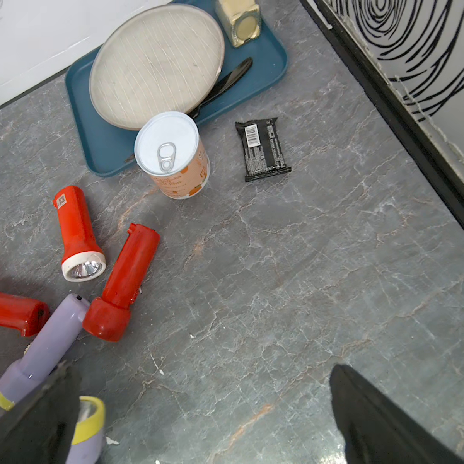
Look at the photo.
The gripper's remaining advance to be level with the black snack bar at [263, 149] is 10.1 inches.
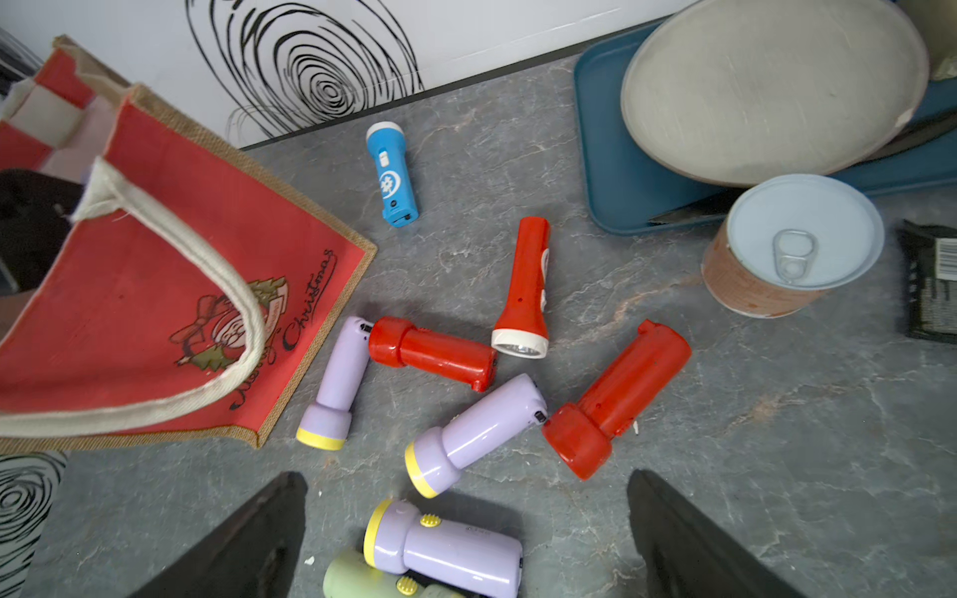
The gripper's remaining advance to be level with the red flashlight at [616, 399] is 4.9 inches.
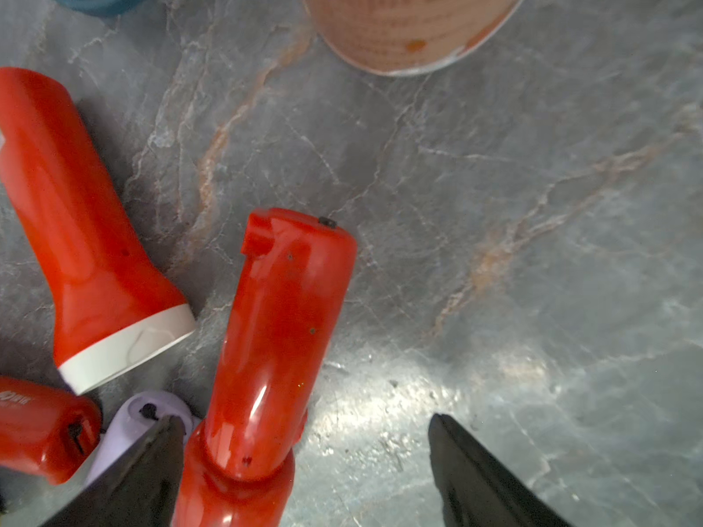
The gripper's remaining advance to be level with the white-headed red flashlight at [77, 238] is 1.5 inches.
